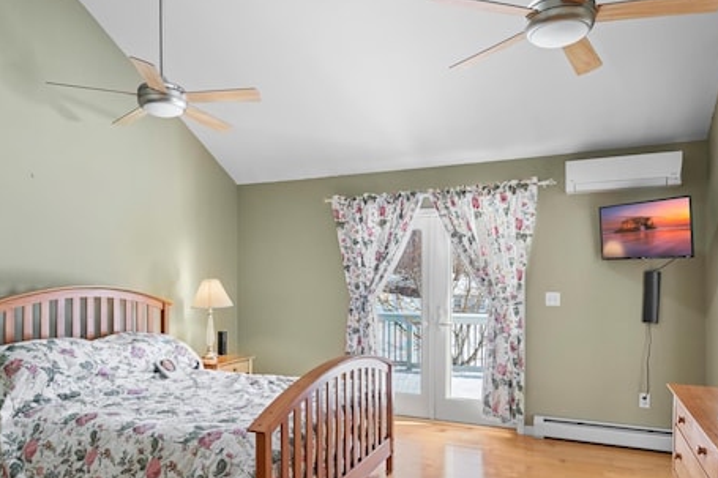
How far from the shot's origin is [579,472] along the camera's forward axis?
10.7 ft

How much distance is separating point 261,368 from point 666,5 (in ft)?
14.9

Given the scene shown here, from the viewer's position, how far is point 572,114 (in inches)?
148

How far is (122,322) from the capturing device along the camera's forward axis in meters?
3.75

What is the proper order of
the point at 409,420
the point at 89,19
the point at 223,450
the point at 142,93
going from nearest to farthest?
the point at 223,450
the point at 142,93
the point at 89,19
the point at 409,420

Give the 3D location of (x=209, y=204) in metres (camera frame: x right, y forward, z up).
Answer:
(-1.51, 4.94, 0.34)

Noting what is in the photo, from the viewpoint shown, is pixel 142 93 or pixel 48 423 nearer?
pixel 48 423

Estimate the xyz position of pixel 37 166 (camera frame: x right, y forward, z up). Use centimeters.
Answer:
(-220, 338, 49)

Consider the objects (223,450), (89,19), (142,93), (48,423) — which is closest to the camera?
(223,450)

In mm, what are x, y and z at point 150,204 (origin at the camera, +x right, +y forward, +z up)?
(-1799, 4244, 292)

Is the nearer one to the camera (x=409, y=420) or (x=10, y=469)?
(x=10, y=469)

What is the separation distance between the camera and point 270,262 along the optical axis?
520 cm

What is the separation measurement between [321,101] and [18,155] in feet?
7.16

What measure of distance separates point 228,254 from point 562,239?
331cm

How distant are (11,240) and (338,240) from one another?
8.71 feet

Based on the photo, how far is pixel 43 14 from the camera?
346 centimetres

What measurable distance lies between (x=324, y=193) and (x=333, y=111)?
1.07 metres

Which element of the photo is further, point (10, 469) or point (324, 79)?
point (324, 79)

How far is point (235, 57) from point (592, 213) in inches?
123

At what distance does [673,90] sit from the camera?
3450 mm

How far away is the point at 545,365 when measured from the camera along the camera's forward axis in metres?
4.08

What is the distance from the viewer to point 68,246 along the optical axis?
3.54 meters

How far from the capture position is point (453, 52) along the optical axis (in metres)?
3.43
